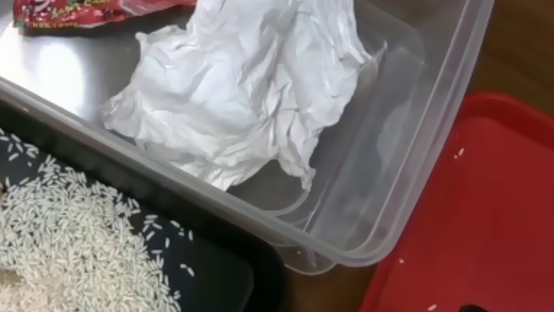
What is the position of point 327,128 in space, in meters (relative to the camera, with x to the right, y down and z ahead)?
(0.032, -0.018, 0.317)

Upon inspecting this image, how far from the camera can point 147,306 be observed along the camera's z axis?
0.27 meters

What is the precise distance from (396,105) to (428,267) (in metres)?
0.11

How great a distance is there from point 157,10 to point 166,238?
14.5cm

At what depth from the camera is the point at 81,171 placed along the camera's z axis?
27.7cm

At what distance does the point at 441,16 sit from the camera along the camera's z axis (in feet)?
0.95

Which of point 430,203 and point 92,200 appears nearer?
point 92,200

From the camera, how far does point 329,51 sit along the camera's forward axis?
1.011 ft

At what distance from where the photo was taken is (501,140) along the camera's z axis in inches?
13.80

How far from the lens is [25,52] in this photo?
0.28 meters

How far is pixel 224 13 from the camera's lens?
28.7 centimetres

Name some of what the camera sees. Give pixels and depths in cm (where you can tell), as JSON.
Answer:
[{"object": "clear tub", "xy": [416, 163]}, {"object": "black tray", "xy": [248, 293], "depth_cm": 28.5}, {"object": "white napkin", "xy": [241, 61], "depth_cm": 26.7}]

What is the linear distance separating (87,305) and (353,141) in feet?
0.64

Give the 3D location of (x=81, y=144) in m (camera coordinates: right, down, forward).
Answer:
(-0.115, -0.007, 0.266)

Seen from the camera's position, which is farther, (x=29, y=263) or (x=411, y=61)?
(x=411, y=61)

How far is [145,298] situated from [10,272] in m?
0.08

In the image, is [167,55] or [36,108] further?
[167,55]

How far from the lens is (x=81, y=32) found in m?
0.30
